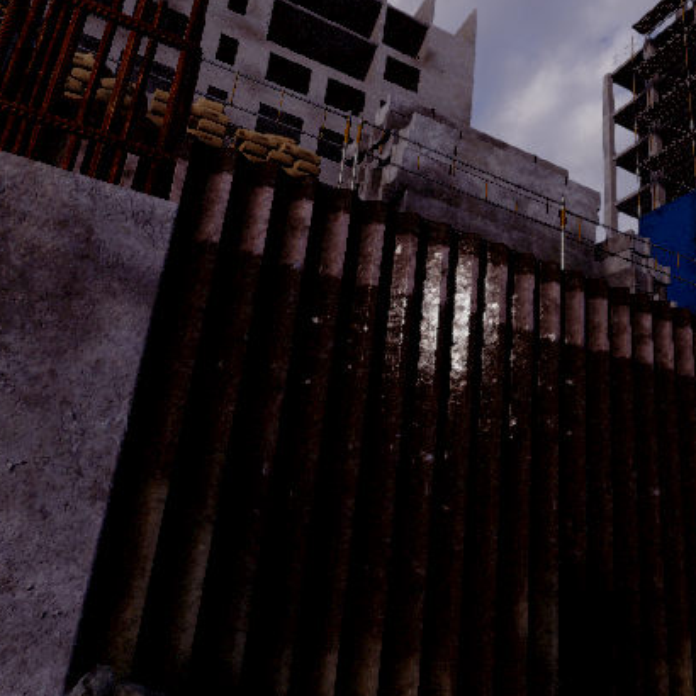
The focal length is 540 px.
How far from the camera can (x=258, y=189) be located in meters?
6.65

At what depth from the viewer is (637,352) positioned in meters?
8.65

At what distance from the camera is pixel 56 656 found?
3.99 feet

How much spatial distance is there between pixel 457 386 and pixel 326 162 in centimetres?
3104

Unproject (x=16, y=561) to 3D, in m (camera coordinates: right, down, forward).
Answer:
(-0.71, 0.46, 1.23)

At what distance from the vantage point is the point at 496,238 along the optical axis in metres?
8.73

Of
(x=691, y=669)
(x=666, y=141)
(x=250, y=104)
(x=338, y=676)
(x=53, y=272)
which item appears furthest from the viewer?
(x=666, y=141)

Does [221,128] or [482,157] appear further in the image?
[482,157]

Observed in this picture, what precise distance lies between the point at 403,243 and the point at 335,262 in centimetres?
110

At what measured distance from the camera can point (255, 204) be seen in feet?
21.6

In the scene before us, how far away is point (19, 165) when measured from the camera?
141cm

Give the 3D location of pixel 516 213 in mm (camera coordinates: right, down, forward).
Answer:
(2738, -2180, 8555)

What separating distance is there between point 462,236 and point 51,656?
7309mm

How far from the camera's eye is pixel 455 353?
7266 mm

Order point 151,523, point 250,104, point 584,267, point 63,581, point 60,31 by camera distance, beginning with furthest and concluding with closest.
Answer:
point 250,104 → point 584,267 → point 151,523 → point 60,31 → point 63,581

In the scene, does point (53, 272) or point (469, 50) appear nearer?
point (53, 272)

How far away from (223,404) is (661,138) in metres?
41.8

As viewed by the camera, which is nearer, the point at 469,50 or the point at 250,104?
the point at 250,104

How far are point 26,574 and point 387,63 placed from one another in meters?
45.4

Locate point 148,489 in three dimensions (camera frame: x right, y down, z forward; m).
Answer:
(-1.94, 1.39, 5.49)

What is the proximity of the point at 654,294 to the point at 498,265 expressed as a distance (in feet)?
14.2

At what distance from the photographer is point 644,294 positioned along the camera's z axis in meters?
8.88

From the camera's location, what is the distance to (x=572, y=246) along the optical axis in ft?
31.0
